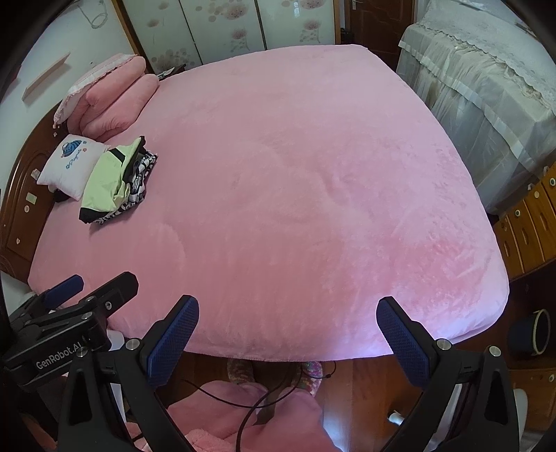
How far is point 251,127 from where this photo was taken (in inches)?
25.39

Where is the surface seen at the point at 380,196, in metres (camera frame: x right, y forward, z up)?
(0.235, 0.457, 0.094)

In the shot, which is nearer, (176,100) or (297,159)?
(297,159)

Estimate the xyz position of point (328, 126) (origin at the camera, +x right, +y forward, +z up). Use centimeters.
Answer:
(15.1, 58.8, 34.2)

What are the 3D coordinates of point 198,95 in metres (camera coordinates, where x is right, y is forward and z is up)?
(-0.423, 0.871, 0.732)

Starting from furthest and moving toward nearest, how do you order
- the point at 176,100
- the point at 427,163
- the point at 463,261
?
the point at 176,100 → the point at 427,163 → the point at 463,261

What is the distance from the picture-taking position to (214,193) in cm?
54.2

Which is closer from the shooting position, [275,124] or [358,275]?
[358,275]

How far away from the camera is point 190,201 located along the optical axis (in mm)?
545

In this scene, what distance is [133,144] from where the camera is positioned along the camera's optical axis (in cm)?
58.1

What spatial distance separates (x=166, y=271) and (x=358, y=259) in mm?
440

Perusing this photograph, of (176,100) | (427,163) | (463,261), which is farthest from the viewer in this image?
(176,100)

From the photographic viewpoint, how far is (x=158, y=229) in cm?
52.5

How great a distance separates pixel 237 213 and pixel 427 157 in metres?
0.56

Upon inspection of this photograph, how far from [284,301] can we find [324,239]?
5.94 inches

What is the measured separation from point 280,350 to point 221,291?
17.2 cm

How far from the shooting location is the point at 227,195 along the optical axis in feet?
1.74

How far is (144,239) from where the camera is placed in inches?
20.41

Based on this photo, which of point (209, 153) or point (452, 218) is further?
point (209, 153)

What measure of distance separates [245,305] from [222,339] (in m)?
0.09

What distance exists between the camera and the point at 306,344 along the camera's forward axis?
0.37 m

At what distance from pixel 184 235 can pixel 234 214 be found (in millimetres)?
141

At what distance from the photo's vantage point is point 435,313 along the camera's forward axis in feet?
1.09
